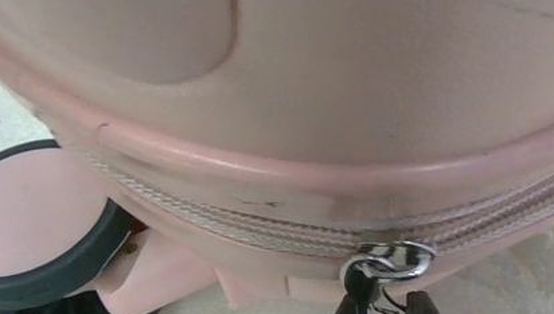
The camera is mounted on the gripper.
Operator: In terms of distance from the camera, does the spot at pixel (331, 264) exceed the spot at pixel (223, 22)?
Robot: yes
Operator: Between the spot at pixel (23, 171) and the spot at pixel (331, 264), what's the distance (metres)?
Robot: 0.108
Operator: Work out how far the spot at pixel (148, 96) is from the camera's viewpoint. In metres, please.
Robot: 0.084
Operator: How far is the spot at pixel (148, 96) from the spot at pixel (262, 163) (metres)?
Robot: 0.018
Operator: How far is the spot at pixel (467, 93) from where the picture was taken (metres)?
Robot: 0.076
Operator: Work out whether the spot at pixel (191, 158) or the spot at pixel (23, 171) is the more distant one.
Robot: spot at pixel (23, 171)
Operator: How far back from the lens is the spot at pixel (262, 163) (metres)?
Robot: 0.087
